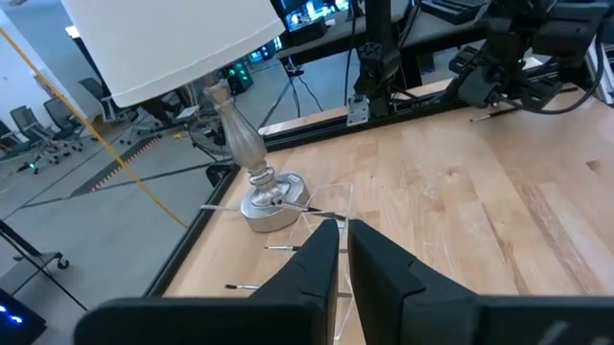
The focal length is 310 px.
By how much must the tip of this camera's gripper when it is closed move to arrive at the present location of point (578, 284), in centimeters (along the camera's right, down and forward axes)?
(25.3, 8.7, 19.1)

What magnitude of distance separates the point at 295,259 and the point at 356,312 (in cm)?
32.1

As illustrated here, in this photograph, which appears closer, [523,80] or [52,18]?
[523,80]

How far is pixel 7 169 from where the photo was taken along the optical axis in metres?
5.323

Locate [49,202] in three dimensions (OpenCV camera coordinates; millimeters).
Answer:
(-3476, 361, 4108)

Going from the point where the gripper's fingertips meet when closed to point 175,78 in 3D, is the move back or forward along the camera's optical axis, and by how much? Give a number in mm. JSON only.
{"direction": "forward", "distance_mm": 227}

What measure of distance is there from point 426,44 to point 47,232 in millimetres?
4037

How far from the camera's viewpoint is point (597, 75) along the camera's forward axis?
522 millimetres

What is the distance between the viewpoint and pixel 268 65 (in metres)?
5.940

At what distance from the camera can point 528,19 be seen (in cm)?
43.4

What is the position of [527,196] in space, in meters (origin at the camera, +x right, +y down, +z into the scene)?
(0.289, 0.028, 0.409)

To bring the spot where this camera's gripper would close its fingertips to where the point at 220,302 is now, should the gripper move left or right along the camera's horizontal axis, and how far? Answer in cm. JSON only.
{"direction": "left", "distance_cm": 2.0}

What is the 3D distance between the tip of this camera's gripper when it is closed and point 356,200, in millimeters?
425

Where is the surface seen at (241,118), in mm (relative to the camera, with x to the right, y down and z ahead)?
(-108, -91, 492)

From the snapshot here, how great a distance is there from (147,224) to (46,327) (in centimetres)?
93.1

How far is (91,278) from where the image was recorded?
225.2cm

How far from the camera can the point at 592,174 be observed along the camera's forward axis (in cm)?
40.2

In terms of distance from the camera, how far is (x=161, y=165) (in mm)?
3847

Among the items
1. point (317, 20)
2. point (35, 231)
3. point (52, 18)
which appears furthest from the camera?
point (52, 18)

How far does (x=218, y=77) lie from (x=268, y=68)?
581.1cm

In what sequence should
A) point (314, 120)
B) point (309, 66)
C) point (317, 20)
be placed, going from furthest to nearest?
point (309, 66) > point (317, 20) > point (314, 120)

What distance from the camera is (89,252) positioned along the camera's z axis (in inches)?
102.36

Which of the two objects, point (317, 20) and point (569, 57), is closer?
point (569, 57)

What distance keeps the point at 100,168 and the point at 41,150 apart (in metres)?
1.902

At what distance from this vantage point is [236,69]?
5.471 meters

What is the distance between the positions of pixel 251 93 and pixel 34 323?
12.583 feet

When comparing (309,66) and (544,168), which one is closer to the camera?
(544,168)
